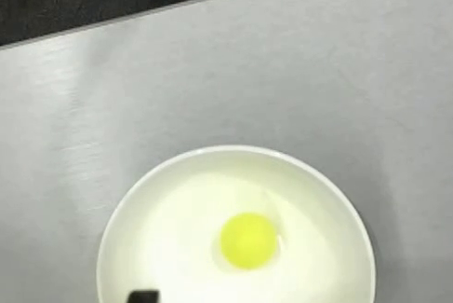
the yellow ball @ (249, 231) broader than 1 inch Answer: yes
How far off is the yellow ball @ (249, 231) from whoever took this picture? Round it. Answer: 46 centimeters
